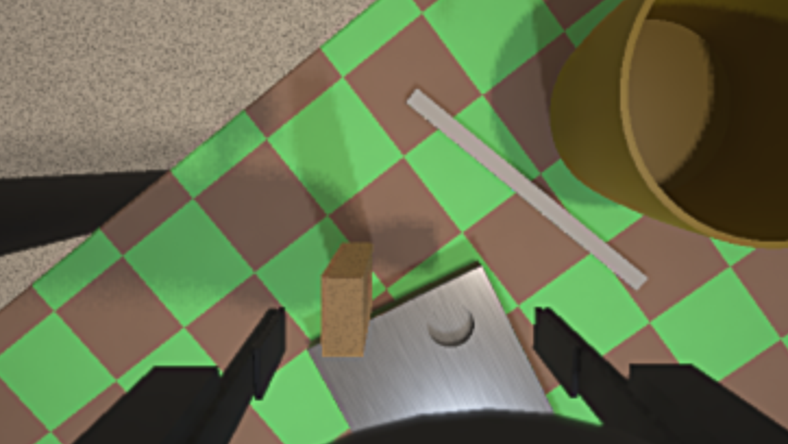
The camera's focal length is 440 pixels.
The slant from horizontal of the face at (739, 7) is 84°.
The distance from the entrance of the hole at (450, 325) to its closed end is 6 mm.
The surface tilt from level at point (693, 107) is 0°.
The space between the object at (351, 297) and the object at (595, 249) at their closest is 74 mm.
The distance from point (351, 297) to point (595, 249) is 149 mm.
